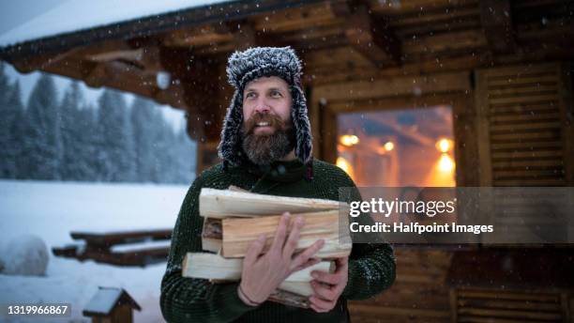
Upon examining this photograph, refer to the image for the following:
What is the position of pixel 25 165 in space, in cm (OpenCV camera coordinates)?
(-2264, 37, 3559)

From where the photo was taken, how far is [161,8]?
15.0 ft

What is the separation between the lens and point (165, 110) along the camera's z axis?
60.0m

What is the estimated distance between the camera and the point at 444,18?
179 inches

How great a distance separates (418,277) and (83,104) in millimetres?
45773

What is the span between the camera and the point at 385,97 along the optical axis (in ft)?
18.9

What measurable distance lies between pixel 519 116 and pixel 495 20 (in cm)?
163

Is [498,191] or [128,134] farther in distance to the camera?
[128,134]

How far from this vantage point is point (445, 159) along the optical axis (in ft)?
36.3

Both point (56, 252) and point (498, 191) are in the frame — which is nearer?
point (498, 191)

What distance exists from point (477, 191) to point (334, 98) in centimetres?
228

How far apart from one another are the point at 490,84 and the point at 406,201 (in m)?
1.80

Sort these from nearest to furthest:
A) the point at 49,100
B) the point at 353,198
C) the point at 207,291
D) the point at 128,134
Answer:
the point at 207,291 < the point at 353,198 < the point at 49,100 < the point at 128,134

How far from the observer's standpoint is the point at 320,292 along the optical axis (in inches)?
44.4

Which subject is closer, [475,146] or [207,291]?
[207,291]

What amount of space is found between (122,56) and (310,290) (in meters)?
5.44

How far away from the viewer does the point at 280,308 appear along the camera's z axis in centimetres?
152

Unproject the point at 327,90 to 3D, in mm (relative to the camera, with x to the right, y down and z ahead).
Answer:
(595, -1033, 5992)

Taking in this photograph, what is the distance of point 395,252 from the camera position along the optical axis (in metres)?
5.33

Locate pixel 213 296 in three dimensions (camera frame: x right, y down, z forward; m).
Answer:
(-0.22, 0.39, 1.20)

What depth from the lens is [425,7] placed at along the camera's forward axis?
4199 mm

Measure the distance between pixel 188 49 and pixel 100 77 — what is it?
1828 mm

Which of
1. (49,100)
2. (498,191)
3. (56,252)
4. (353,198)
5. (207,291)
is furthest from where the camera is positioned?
(49,100)
